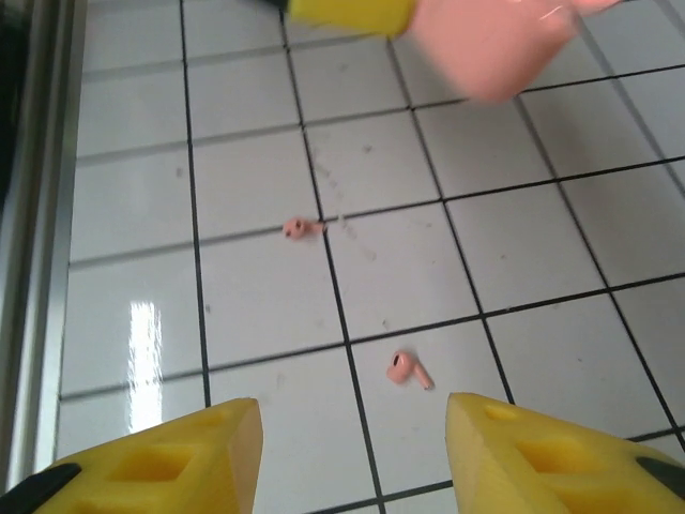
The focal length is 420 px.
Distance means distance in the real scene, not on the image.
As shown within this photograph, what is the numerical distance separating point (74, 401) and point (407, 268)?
9.86 inches

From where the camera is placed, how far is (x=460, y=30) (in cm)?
11.5

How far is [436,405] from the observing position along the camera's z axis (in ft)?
0.925

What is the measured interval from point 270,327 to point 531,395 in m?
0.186

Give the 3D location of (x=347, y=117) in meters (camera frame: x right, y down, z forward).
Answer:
(0.005, -0.130, 0.381)

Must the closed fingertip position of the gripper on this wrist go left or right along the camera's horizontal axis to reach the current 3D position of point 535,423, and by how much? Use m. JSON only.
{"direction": "right", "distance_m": 0.032}

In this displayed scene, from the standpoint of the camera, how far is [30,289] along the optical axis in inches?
12.55

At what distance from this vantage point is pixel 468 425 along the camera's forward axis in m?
0.076

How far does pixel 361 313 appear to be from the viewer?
0.308 m

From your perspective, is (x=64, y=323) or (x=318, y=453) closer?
(x=318, y=453)

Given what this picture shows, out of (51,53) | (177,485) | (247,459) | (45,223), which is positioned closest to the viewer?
(177,485)

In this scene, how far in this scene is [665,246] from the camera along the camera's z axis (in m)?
0.329

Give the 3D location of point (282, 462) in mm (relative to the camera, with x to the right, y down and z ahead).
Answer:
(-38, 128, 268)

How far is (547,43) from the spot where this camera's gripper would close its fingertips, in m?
0.103

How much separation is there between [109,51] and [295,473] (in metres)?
0.424

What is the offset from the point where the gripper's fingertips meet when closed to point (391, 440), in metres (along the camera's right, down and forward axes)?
(0.030, 0.082, 0.180)

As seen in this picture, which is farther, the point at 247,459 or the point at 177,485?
the point at 247,459

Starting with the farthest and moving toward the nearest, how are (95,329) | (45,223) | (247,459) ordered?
(45,223) > (95,329) > (247,459)

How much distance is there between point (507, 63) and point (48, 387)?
1.095 feet

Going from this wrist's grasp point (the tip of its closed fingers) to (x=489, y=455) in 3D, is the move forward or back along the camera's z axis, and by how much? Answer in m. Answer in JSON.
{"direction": "back", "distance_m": 0.028}

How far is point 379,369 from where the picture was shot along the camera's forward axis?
0.956 feet

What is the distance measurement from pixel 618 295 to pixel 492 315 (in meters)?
0.097

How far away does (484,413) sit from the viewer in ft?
0.254

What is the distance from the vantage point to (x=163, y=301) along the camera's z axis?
312mm

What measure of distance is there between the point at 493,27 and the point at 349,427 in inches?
9.50

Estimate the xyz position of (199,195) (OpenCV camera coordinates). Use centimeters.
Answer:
(-11.8, -5.4, 34.8)

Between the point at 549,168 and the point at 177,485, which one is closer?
the point at 177,485
